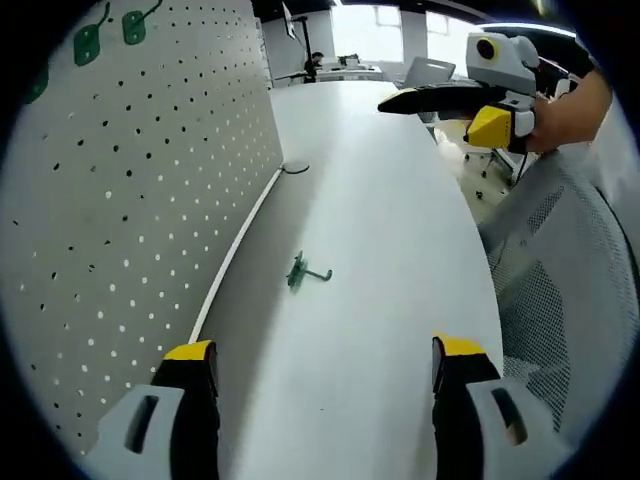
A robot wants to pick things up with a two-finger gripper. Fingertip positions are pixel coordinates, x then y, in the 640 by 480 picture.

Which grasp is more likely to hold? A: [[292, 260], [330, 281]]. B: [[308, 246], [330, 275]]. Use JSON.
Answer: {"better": "A", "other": "misses"}

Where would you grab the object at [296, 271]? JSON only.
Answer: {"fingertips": [[291, 252], [318, 289]]}

